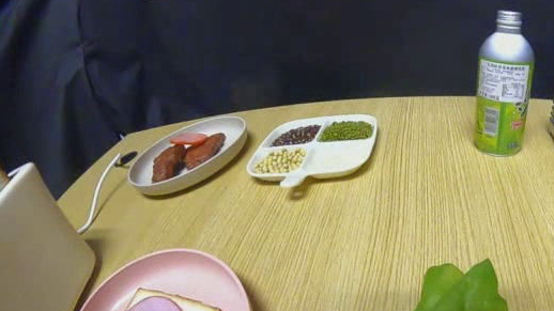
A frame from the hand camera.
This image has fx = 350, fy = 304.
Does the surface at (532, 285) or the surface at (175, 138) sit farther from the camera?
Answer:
I think the surface at (175, 138).
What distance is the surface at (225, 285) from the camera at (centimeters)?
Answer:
Looks like 27.4 centimetres.
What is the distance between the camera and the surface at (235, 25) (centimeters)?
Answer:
That's 75.1 centimetres.
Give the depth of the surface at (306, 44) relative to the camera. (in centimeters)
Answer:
I'd say 70.7 centimetres.
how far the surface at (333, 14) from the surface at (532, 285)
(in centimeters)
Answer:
Looks like 63.8 centimetres.
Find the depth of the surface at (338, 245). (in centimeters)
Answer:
It's about 30.5 centimetres away.
